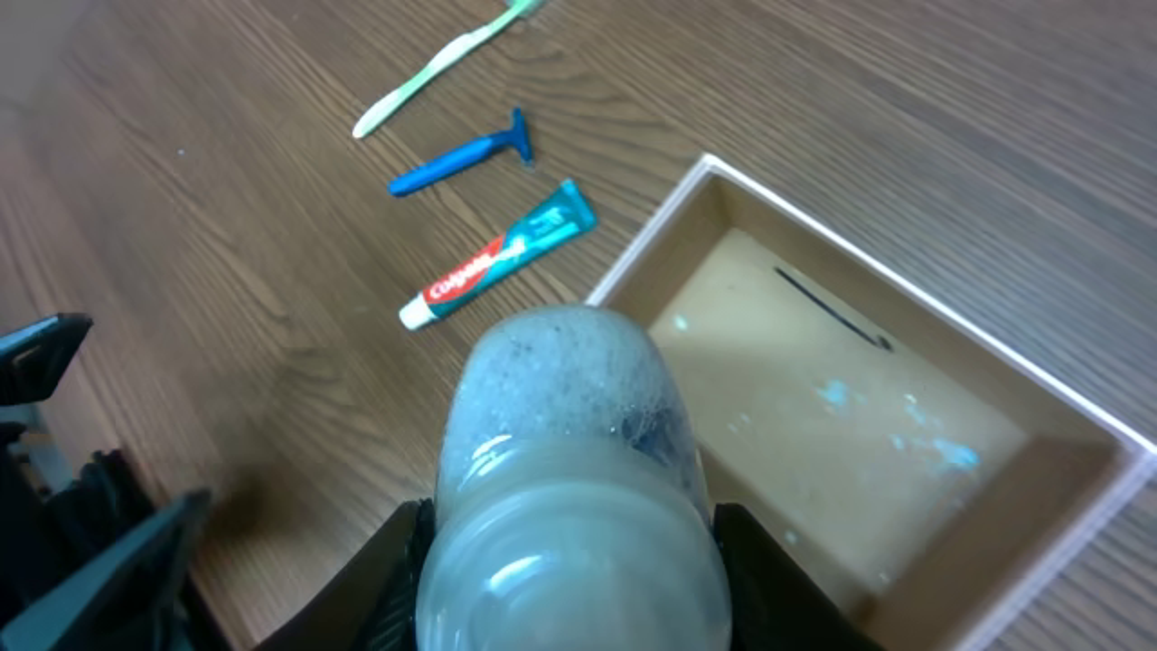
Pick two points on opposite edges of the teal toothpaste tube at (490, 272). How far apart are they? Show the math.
Physical span: about 14.2 cm
Edge pixels: (418, 328), (584, 200)
Span in pixels = sqrt((584 - 418)^2 + (328 - 200)^2) = 210 px
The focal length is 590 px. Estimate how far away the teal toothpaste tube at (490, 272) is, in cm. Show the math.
Depth = focal length * physical span / span in pixels = 590 * 14.2 / 210 = 39.9 cm
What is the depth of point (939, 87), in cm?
31.5
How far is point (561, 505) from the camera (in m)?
0.072
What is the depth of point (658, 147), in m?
0.370
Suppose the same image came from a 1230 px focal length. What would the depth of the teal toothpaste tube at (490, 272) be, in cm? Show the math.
Depth = focal length * physical span / span in pixels = 1230 * 14.2 / 210 = 83.2 cm
